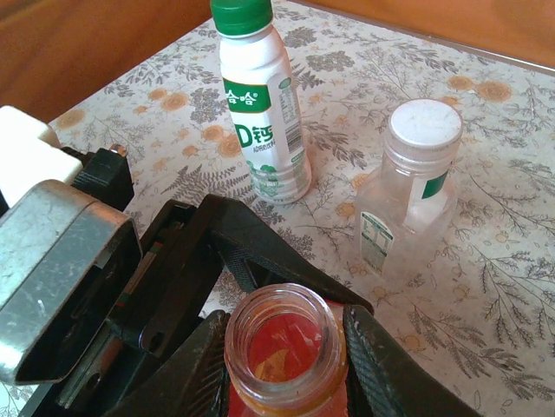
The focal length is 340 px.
With x right, y forward, z up as the camera axes, give the position of the white bottle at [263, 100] relative to the gripper's fingertips in centimetres.
Answer:
(-1.4, 16.0, 11.6)
